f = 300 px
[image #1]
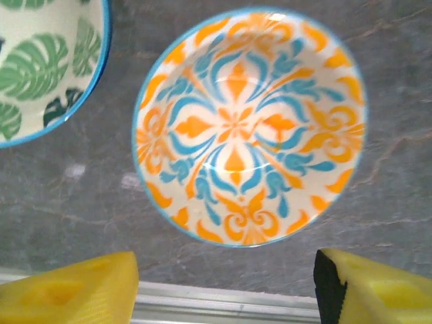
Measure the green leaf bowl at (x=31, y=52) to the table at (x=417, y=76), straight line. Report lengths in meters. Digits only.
0.267
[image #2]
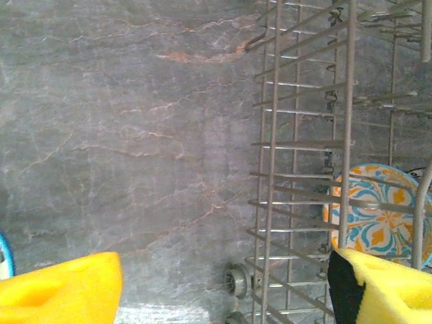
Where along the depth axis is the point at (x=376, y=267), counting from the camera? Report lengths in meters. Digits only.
0.078
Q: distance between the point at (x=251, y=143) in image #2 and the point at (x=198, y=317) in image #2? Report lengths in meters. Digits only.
0.197
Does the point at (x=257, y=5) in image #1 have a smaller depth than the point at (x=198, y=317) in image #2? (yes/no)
yes
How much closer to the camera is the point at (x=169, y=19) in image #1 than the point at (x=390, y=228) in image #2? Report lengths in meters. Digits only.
0.163
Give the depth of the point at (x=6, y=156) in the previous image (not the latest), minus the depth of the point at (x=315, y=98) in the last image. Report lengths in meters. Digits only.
-0.186
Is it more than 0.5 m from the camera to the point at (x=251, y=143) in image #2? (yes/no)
no
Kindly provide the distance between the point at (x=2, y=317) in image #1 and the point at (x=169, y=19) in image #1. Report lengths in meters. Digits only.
0.179
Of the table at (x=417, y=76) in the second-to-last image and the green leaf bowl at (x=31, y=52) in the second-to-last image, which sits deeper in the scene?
table
